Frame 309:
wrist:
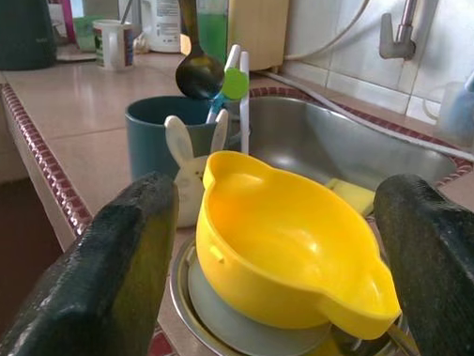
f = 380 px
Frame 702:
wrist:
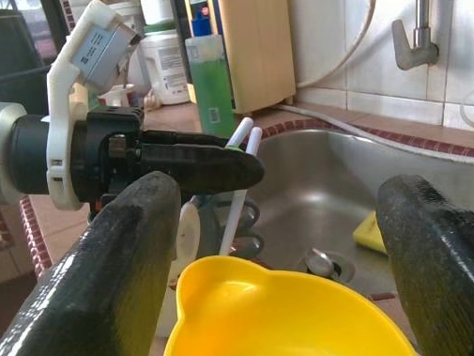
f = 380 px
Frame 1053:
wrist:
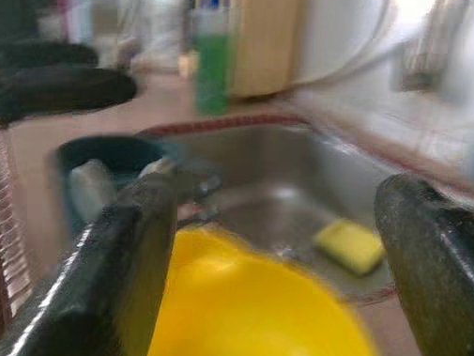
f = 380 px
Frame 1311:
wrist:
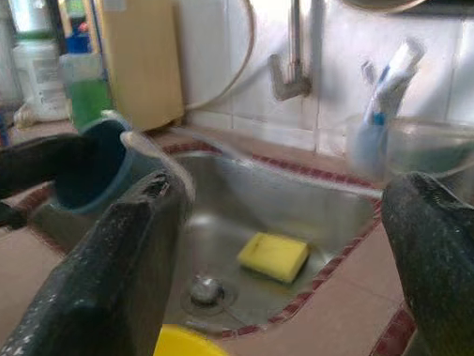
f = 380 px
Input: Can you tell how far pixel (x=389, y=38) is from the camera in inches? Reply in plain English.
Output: Pixel (x=389, y=38) sits about 19.6 inches away.
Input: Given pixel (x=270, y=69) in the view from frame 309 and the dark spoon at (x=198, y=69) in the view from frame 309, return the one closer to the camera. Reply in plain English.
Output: Pretty sure it's the dark spoon at (x=198, y=69) in the view from frame 309.
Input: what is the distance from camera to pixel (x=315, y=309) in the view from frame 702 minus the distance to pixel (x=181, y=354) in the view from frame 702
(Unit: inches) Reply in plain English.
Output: 1.3 inches more distance.
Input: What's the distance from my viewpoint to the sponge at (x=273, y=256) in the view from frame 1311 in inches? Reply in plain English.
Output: The depth is 23.3 inches.
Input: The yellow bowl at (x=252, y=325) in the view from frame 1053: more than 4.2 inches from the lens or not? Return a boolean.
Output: true
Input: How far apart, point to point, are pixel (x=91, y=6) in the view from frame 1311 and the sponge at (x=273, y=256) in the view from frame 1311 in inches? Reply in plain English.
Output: Roughly 20.1 inches.
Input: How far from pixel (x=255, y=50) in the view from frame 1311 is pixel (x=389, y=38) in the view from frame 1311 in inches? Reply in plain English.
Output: It comes to 9.2 inches.
